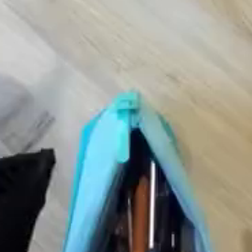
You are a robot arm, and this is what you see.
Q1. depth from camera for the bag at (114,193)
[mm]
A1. approx. 333 millimetres

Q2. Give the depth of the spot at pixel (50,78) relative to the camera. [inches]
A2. approx. 17.8 inches

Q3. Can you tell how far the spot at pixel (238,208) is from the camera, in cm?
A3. approx. 40.8 centimetres

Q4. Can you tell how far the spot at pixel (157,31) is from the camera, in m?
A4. approx. 0.467 metres

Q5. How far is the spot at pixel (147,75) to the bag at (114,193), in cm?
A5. approx. 15.2 centimetres

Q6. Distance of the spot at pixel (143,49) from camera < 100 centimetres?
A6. yes

